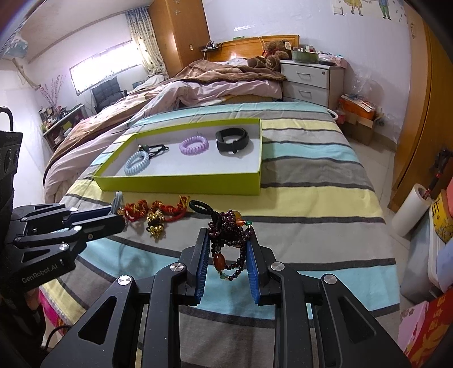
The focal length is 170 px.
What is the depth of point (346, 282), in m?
0.109
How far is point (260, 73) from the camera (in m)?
1.073
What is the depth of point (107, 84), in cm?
186.0
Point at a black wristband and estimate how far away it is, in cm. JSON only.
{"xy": [238, 145], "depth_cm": 26.0}
